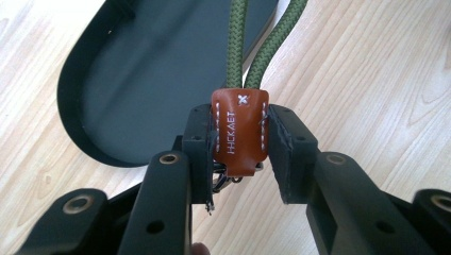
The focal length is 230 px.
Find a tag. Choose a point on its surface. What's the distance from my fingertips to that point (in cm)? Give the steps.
Where the fingertips would meet: at (235, 117), depth ≈ 10.8 cm
Tag: at (238, 103), depth ≈ 9.2 cm
Ahead = object depth - fingertip depth = 9.2 - 10.8 = -1.6 cm
Right of the fingertips ≈ 0.1 cm
Down from the fingertips ≈ -0.5 cm
Distance = √(ahead² + right² + down²) = √((-1.6)² + 0.1² + (-0.5)²) = 1.7 cm
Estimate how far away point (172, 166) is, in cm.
7.1
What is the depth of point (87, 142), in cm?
25.2
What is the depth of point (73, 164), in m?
0.264
